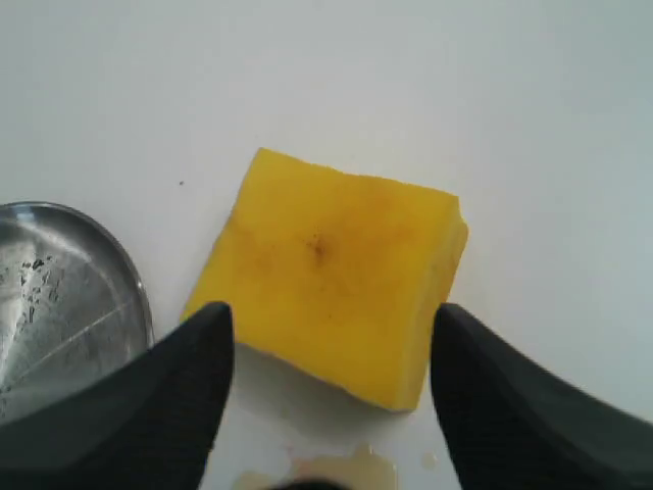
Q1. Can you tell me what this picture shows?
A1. A gripper with two dark fingers is positioned around a yellow sponge on a white surface, with a round metal object to the left and a brownish spill near the bottom.

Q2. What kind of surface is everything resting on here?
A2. A plain white surface

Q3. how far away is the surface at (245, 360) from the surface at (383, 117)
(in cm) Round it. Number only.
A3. 18

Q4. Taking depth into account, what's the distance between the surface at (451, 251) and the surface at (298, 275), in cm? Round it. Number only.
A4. 8

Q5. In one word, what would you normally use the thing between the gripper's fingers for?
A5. Cleaning

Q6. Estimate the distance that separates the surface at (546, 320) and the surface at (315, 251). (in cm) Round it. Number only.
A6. 13

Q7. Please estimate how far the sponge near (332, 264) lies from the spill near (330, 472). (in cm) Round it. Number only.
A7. 12

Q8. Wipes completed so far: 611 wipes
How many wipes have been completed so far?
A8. 611 wipes

